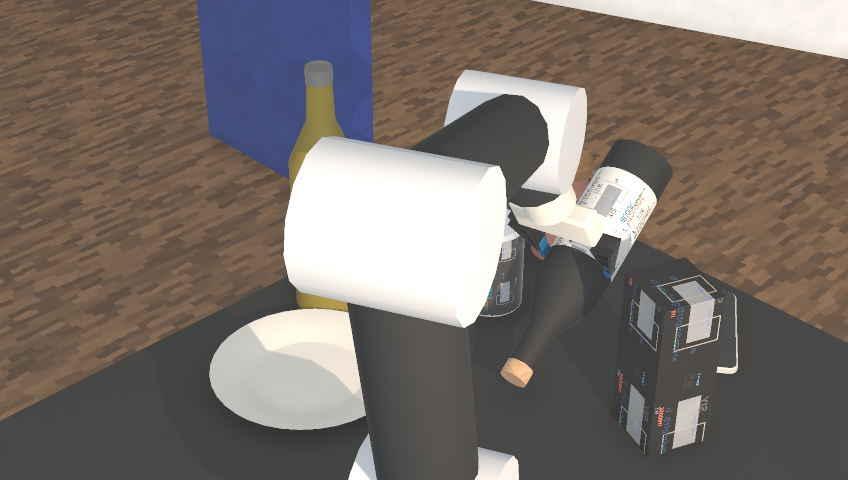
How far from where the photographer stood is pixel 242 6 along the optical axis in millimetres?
3269

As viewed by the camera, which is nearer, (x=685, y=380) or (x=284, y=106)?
(x=685, y=380)

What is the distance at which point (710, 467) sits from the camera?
53.89 inches

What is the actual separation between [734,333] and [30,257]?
6.598 feet

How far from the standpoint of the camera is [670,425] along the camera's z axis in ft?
4.489

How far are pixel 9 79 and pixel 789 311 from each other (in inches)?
89.44

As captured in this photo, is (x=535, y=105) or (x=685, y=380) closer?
(x=535, y=105)

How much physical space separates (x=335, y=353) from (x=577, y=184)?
351 millimetres

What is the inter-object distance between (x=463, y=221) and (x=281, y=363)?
72.9cm

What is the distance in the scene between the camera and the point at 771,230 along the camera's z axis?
3.219m

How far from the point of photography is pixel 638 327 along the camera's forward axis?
1.338 m

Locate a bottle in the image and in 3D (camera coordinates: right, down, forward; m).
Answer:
(573, 263), at (0.160, 0.025, 1.457)

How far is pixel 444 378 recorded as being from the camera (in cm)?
93.2

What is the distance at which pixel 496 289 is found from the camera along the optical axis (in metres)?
1.559

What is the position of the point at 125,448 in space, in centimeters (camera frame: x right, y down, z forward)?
(-30.4, 21.3, 139.2)

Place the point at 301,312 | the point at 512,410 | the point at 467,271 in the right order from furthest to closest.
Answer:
the point at 301,312, the point at 512,410, the point at 467,271

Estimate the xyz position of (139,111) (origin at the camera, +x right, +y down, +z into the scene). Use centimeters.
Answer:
(-77.7, -35.1, 372.8)

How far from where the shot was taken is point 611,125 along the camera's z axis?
3662mm
